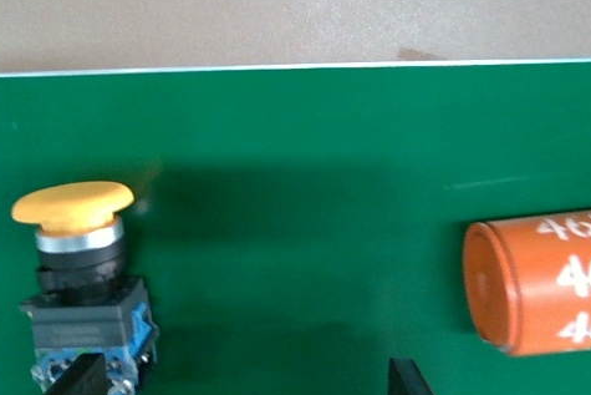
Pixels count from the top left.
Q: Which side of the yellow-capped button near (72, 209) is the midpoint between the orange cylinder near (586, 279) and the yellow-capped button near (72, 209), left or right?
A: right
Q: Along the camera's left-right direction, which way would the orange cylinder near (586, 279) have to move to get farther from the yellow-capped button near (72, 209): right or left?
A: right
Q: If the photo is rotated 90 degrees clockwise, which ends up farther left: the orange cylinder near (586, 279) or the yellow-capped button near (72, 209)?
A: the orange cylinder
